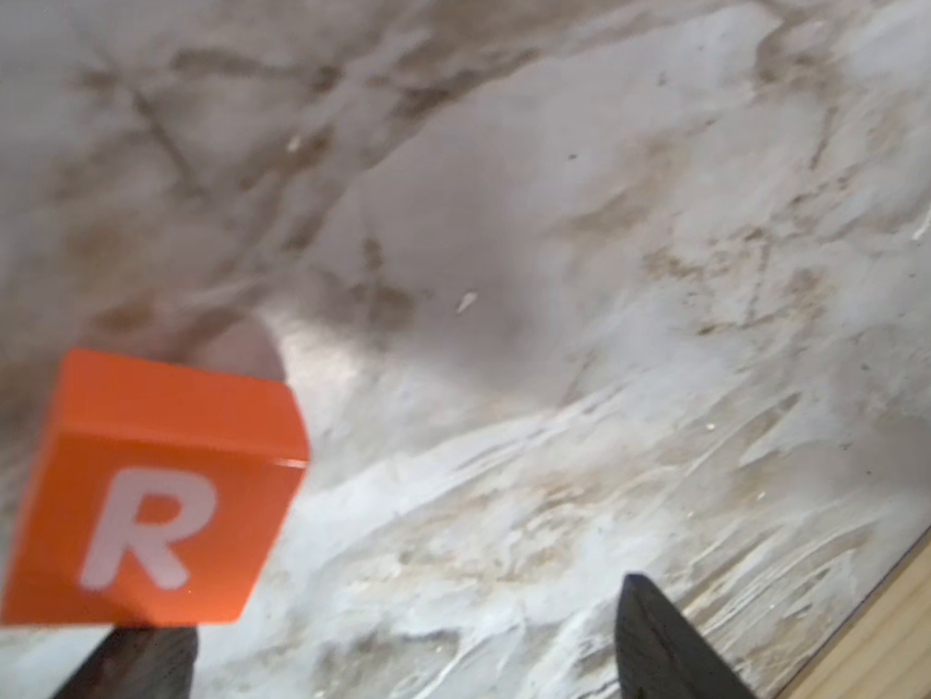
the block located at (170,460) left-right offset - 3 cm left
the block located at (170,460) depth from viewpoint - 7 cm
